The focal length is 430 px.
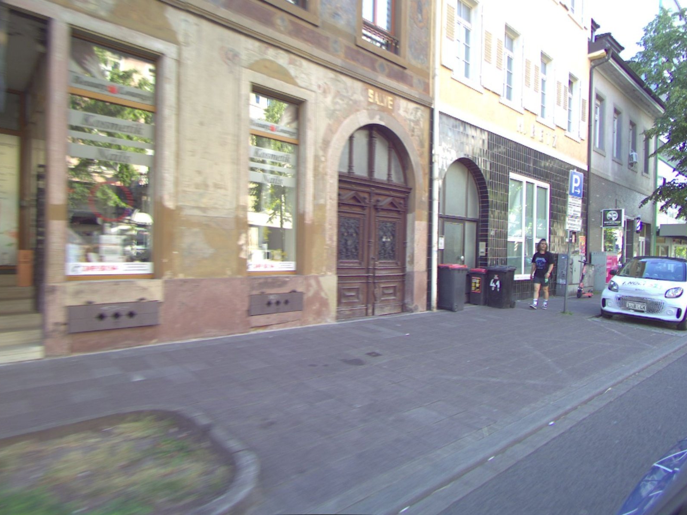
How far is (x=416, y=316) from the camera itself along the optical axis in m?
8.73

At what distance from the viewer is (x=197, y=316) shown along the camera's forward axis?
237 inches

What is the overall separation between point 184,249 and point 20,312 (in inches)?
83.0

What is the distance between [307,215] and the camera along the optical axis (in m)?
7.36

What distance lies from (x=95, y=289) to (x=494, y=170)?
10.1 m

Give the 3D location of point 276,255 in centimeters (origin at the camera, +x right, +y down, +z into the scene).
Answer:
(-134, -4, 845)

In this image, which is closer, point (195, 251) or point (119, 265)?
point (119, 265)

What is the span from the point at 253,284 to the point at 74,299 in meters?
2.47

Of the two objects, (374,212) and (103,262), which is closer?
(103,262)

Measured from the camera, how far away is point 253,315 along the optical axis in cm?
663

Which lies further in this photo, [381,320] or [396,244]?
[396,244]

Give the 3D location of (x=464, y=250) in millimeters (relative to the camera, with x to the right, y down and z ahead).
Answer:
(3191, -182, 11364)

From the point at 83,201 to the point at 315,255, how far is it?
6.41 meters

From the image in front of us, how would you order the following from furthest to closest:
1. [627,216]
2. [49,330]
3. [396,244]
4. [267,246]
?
[627,216]
[396,244]
[267,246]
[49,330]

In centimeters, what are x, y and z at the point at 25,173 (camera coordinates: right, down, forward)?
(-712, -181, 923)

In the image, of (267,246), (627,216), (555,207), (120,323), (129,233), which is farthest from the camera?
(627,216)

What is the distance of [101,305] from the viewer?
5.12 m

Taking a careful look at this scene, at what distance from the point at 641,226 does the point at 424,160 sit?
16870 millimetres

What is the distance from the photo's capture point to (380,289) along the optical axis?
9.01 metres

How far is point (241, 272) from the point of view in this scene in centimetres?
650

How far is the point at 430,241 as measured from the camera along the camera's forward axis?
32.1 ft

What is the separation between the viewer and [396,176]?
9.51 m

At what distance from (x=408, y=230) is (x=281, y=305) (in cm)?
382
